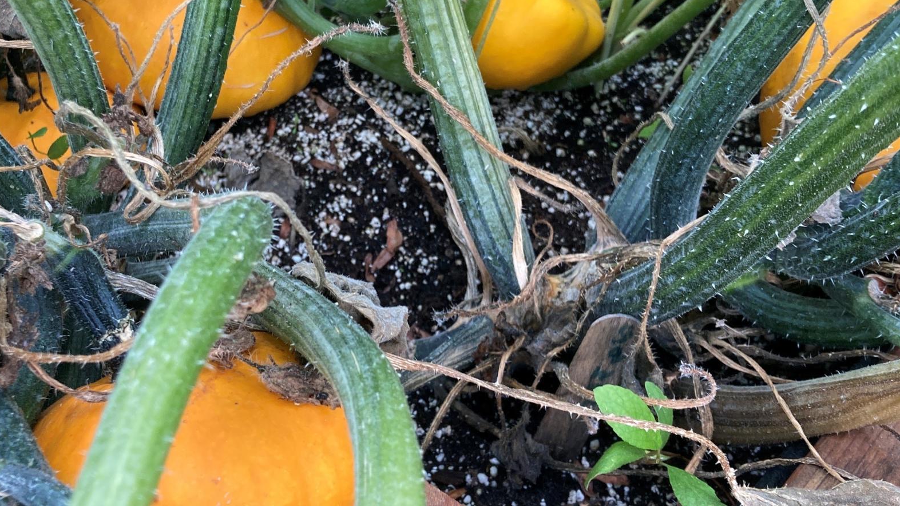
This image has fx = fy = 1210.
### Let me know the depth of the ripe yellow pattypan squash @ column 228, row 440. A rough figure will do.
499mm

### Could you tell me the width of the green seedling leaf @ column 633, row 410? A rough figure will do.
18mm

